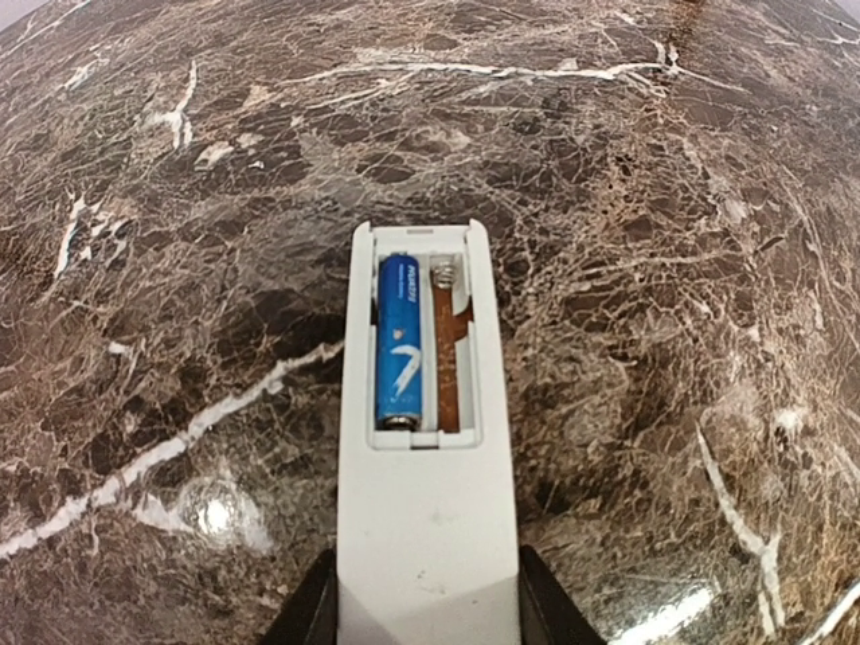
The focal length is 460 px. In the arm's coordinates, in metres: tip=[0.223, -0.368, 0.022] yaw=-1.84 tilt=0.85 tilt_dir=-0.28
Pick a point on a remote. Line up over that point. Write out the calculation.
Remote: at (427, 539)
Spot straight below the gripper: (429, 568)
Gap right in the image ≈ -0.001 m
Gap up in the image ≈ 0.007 m
Image right, in the arm's axes = (cos(yaw), sin(yaw)) = (cos(-1.84), sin(-1.84)) = (-0.266, -0.964)
Image up, in the arm's axes = (-sin(yaw), cos(yaw)) = (0.964, -0.266)
Move = gap right × image right + gap up × image up = -0.001 × (-0.266, -0.964) + 0.007 × (0.964, -0.266) = (0.007, -0.001) m
New position = tip + move = (0.223, -0.368) + (0.007, -0.001) = (0.230, -0.369) m
Distance to move = √(0.007² + (-0.001)²) = 0.007 m
Already lined up (within 0.02 m)? 0.007 < 0.02, so yes
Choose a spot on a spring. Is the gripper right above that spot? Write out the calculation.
Spring: at (446, 276)
Spot straight below the gripper: (429, 568)
Gap right in the image ≈ 0.005 m
Gap up in the image ≈ 0.071 m
Image right, in the arm's axes = (cos(yaw), sin(yaw)) = (cos(-1.84), sin(-1.84)) = (-0.266, -0.964)
Image up, in the arm's axes = (-sin(yaw), cos(yaw)) = (0.964, -0.266)
Move = gap right × image right + gap up × image up = 0.005 × (-0.266, -0.964) + 0.071 × (0.964, -0.266) = (0.067, -0.024) m
New position = tip + move = (0.223, -0.368) + (0.067, -0.024) = (0.290, -0.392) m
Distance to move = √(0.067² + (-0.024)²) = 0.071 m
Lined up (within 0.02 m)? 0.071 ≥ 0.02, so no
